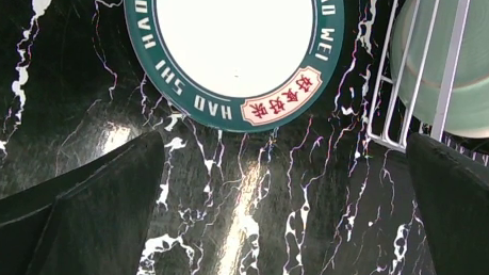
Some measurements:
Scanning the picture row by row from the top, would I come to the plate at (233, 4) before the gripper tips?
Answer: yes
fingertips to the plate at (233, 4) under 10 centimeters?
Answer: no
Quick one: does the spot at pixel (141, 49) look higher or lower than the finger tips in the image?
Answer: higher
